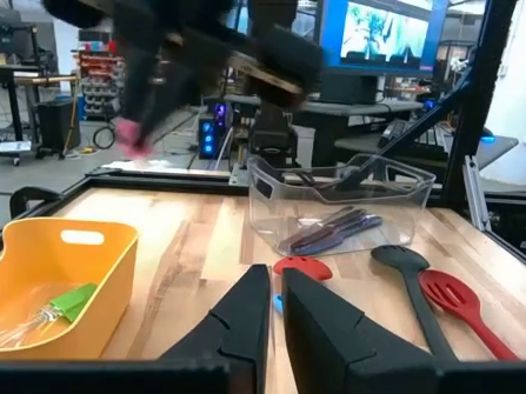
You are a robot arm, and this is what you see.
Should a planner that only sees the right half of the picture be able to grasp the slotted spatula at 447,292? yes
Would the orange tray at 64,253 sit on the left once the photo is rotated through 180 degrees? no
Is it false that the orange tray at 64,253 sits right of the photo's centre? yes
